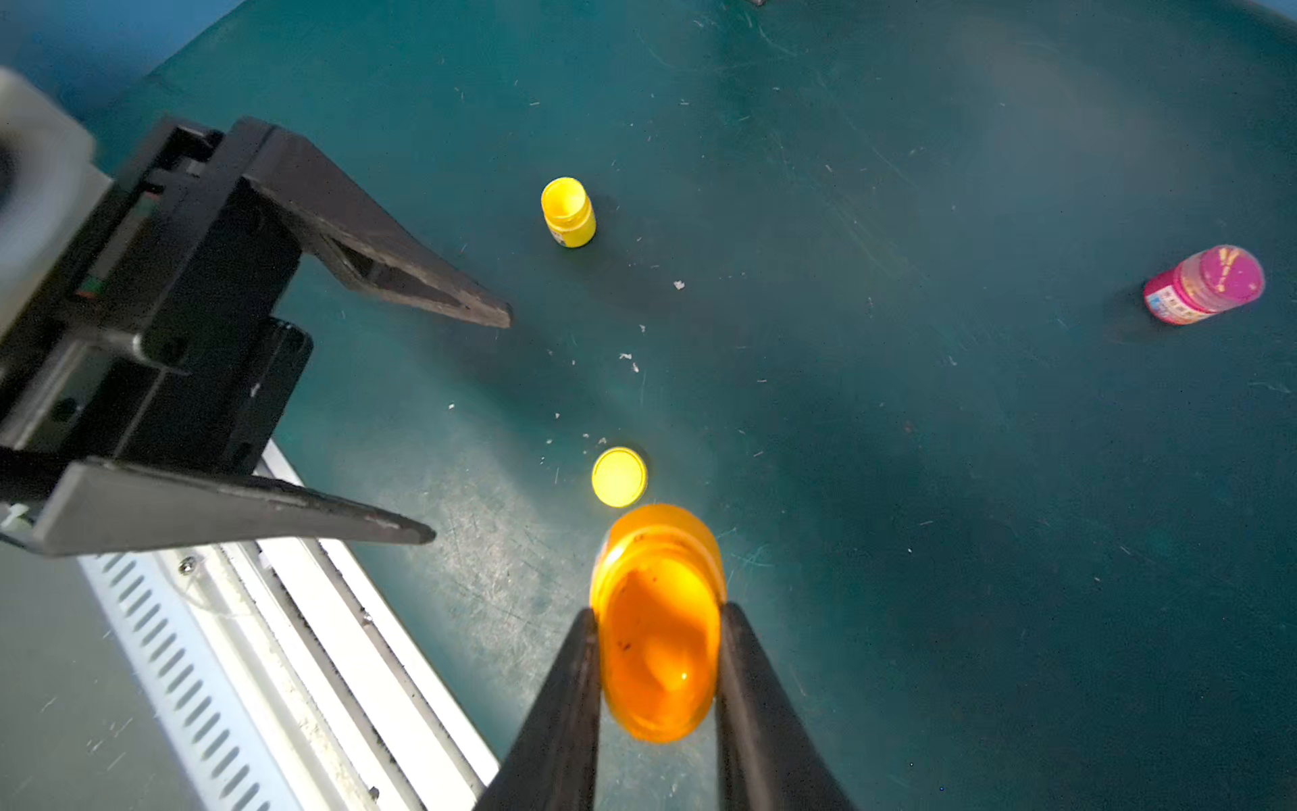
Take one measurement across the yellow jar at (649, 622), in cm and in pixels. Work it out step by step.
True size ≈ 2.4 cm
Edges: (596, 616), (720, 630)
Size in pixels = sqrt((720 - 596)^2 + (630 - 616)^2) = 125 px
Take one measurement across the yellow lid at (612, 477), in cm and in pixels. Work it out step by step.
True size ≈ 3.3 cm
Edges: (592, 477), (646, 477)
Size in pixels = 646 - 592 = 54 px
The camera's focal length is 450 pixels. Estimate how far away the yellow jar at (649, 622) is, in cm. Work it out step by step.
Distance = focal length * true size / size in pixels = 450 * 2.4 / 125 = 8.6 cm
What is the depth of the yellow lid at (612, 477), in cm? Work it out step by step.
Distance = focal length * true size / size in pixels = 450 * 3.3 / 54 = 27.5 cm
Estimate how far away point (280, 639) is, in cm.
27.3
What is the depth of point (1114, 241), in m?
0.31
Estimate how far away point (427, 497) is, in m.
0.29
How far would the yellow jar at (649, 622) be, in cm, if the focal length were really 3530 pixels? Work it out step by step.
Distance = focal length * true size / size in pixels = 3530 * 2.4 / 125 = 67.8 cm
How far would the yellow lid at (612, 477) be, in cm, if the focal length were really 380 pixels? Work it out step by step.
Distance = focal length * true size / size in pixels = 380 * 3.3 / 54 = 23.2 cm
